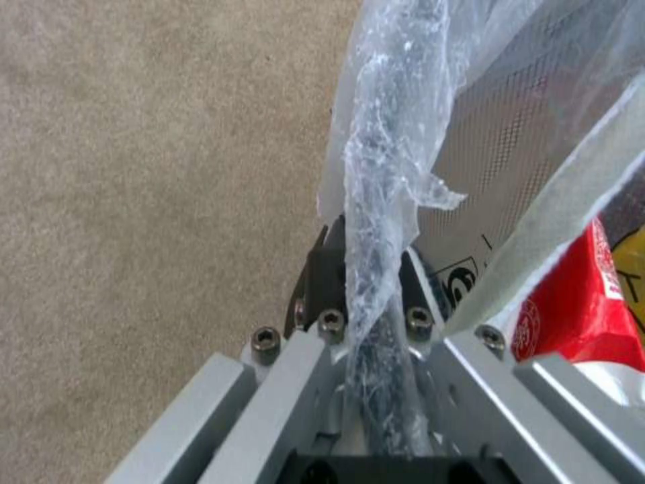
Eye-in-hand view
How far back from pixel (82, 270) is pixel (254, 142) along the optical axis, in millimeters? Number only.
90

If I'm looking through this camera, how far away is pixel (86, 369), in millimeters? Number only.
295

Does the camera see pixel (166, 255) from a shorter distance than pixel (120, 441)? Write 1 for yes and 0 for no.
0

